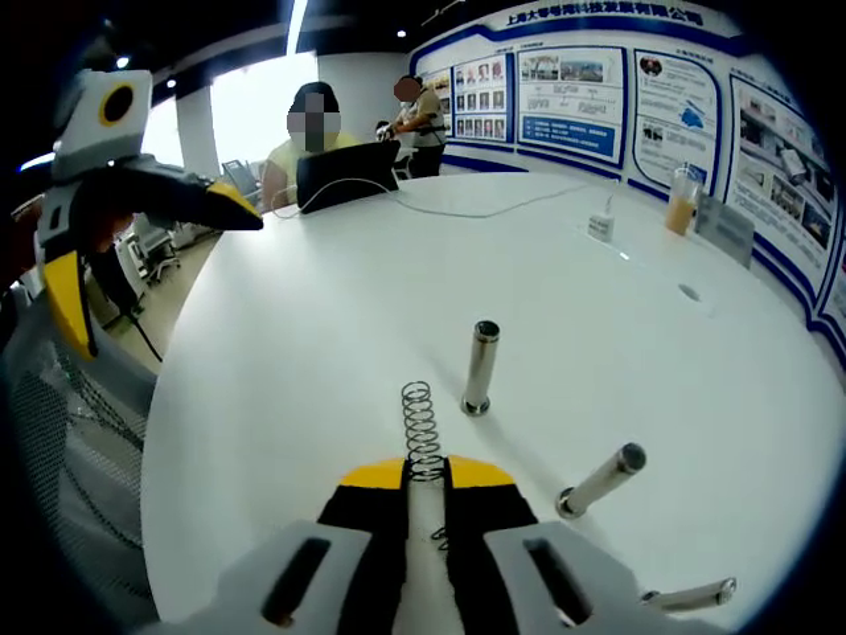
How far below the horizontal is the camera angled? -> 38°
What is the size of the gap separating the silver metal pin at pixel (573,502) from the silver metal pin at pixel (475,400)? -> 2.5 inches
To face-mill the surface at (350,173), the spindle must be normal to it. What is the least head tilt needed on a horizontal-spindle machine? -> 13°
